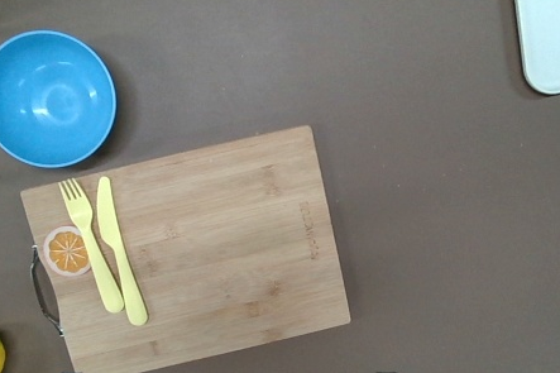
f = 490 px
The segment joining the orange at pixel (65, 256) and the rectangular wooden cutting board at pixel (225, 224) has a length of 7 inches.
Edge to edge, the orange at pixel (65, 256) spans 2 inches.
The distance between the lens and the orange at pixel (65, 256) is 22 inches.
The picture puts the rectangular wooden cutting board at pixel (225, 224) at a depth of 22 inches.
